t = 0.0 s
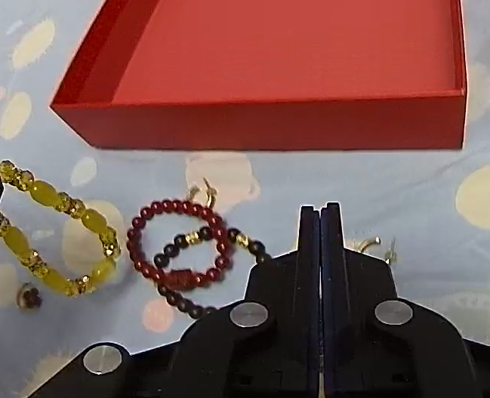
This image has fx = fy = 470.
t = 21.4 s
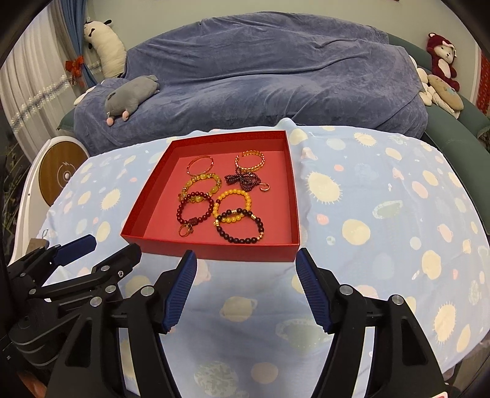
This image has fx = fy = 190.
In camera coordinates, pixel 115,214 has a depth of 32.3 cm.
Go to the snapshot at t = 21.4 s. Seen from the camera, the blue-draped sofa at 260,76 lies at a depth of 91.0 cm.
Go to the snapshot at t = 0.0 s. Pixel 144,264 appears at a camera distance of 25.3 cm.
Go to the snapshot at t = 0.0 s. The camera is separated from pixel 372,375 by 7.3 cm.
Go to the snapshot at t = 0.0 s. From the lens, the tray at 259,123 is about 23.2 cm away.
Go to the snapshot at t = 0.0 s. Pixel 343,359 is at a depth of 7.7 cm.
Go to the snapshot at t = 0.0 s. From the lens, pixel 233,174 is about 26.3 cm away.
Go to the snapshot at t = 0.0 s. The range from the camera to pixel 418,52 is 25.0 cm.
